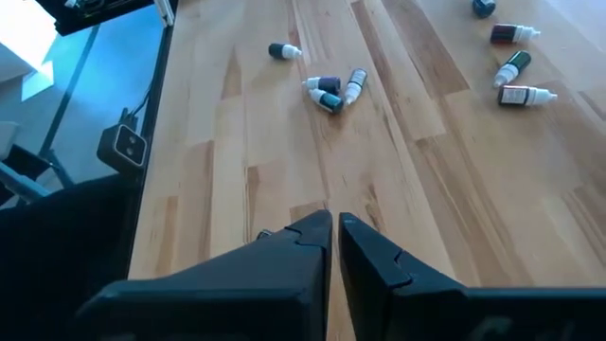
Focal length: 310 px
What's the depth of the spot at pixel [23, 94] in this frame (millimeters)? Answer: 2189
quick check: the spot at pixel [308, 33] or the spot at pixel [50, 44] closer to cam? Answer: spot at pixel [308, 33]
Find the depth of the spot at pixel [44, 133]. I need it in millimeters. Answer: 1871
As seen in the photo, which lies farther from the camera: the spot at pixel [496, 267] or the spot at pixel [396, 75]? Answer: spot at pixel [396, 75]
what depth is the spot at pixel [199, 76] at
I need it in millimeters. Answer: 470
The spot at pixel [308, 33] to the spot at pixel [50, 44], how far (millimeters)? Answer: 3105
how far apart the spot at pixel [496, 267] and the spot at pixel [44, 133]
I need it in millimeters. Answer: 2430
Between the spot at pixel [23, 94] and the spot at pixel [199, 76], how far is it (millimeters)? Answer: 2588
